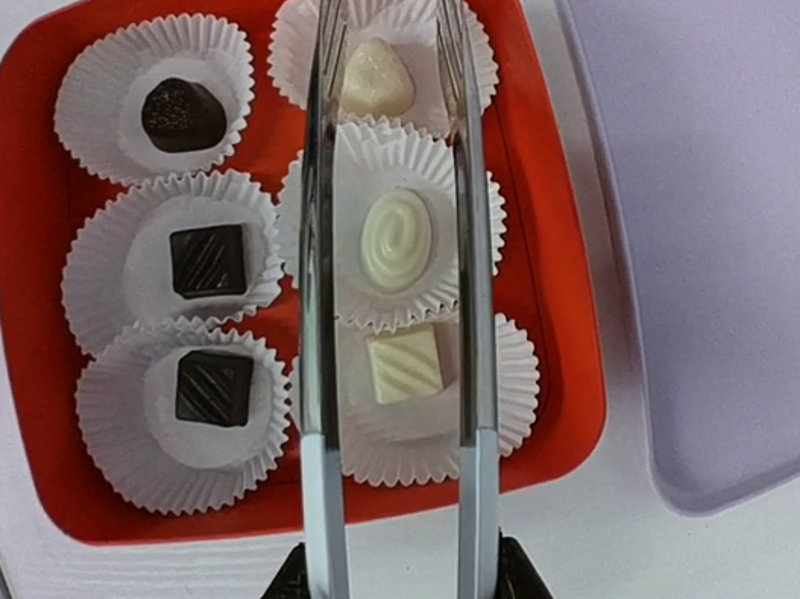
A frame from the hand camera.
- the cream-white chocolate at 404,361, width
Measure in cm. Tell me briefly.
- It measures about 2.4 centimeters.
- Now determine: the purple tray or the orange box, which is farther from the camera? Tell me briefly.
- The purple tray is deeper.
